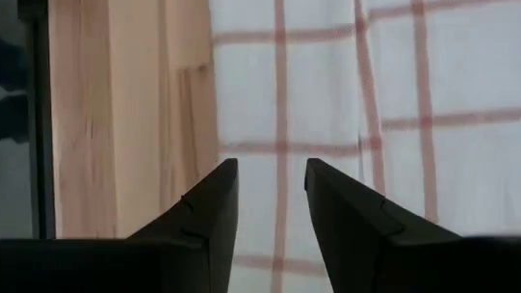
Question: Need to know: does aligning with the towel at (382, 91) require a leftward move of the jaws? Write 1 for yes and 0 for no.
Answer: 0

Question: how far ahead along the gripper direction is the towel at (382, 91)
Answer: 3.1in

